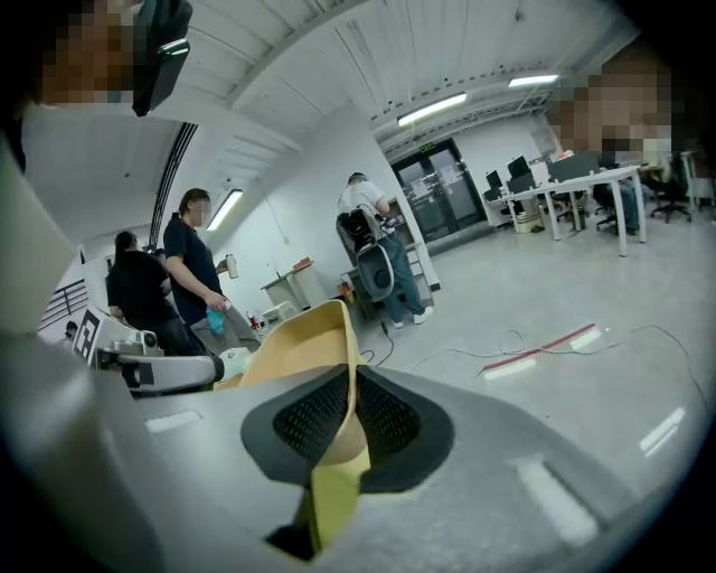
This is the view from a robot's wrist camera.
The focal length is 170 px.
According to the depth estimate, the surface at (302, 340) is 20 centimetres from the camera.
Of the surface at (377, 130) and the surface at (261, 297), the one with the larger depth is the surface at (261, 297).
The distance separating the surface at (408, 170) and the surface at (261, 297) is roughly 474 centimetres.
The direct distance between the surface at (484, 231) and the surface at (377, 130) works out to 336 centimetres.
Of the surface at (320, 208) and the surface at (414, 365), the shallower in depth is the surface at (414, 365).
